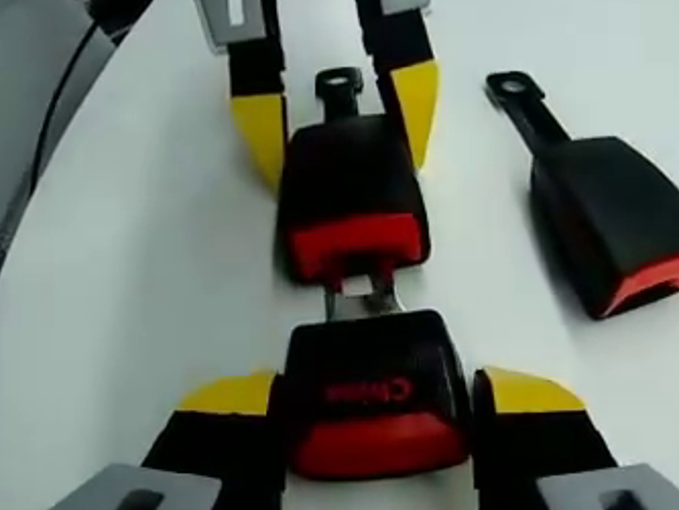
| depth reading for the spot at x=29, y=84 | 26.5 cm. |
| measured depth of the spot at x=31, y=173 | 25.6 cm. |
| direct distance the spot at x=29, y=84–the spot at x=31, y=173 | 8.2 cm. |
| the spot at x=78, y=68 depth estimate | 31.6 cm. |
